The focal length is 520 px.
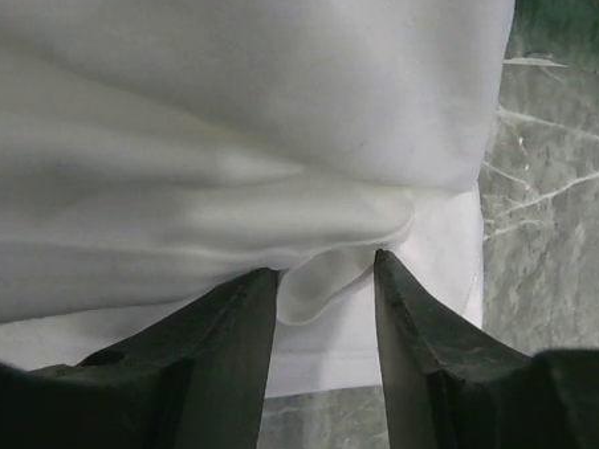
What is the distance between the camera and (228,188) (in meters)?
0.129

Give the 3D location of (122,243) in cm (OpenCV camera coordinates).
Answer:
(-4.2, 0.4, 12.7)

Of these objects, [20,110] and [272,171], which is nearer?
[20,110]

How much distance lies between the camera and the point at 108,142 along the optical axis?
113 mm

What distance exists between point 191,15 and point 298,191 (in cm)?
5.3

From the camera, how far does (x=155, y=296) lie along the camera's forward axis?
135 mm

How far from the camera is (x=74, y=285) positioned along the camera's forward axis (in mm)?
128

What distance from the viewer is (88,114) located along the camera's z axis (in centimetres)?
11.0

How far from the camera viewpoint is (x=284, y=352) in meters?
0.174

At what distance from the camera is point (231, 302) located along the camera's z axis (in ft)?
0.343

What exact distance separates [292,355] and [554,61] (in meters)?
0.152

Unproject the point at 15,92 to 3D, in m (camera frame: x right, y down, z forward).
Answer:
(-0.056, -0.026, 0.105)

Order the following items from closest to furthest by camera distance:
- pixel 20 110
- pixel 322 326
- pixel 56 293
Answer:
pixel 20 110 < pixel 56 293 < pixel 322 326

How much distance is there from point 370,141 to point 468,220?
75mm

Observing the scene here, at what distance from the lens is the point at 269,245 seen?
13.9 cm

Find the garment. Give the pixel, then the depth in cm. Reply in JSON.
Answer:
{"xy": [172, 40], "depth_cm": 10.1}

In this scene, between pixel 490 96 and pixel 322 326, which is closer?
pixel 490 96
